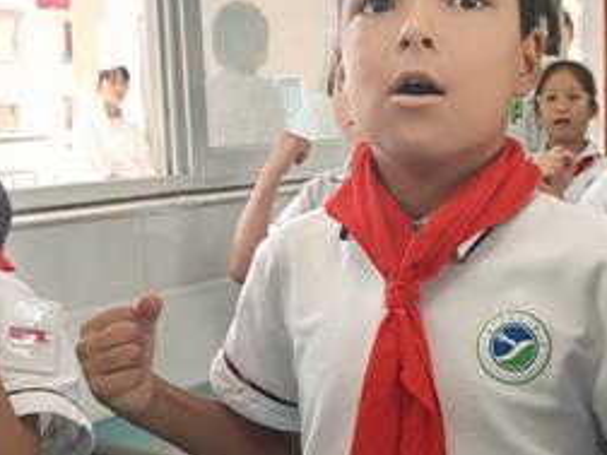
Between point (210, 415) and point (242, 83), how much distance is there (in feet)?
3.86

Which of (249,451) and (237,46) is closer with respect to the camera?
(249,451)

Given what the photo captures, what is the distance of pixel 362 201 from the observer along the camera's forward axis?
0.87 m

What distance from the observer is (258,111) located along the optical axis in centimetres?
207

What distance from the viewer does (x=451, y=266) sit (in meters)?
0.83

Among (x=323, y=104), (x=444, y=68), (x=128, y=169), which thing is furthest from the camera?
(x=323, y=104)

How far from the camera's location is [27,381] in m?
0.99

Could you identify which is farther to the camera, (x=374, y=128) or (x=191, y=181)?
(x=191, y=181)

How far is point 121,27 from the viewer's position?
1.43 meters

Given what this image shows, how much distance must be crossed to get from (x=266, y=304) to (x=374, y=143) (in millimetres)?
220

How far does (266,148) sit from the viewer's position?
2046 millimetres

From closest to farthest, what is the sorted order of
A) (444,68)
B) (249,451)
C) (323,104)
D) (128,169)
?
(444,68) < (249,451) < (128,169) < (323,104)

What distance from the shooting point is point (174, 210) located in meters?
1.62

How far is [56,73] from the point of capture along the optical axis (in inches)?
42.4

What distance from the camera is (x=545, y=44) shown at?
0.91 m

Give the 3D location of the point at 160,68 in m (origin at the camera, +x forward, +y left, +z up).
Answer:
(1.70, 0.23, 0.26)

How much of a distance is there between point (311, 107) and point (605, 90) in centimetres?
257

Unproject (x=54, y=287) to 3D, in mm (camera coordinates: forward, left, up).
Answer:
(1185, 278, -68)

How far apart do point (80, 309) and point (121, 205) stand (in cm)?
24

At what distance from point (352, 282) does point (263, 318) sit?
12cm

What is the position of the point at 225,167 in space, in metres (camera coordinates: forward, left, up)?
(1.87, 0.14, 0.11)

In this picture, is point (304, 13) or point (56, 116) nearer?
point (56, 116)

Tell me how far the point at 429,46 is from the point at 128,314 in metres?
0.35
